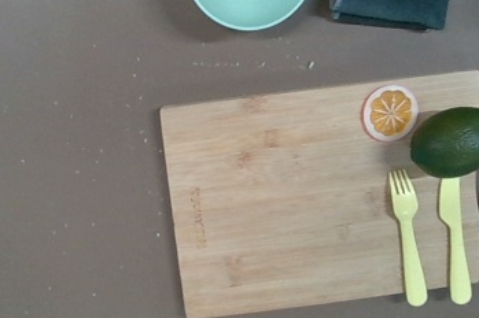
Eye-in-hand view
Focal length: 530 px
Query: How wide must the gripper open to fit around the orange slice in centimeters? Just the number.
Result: 5.6
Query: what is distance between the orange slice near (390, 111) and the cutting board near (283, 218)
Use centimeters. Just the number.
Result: 15.5
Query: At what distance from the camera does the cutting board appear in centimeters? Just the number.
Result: 56.2
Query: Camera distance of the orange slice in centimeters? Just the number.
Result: 53.8
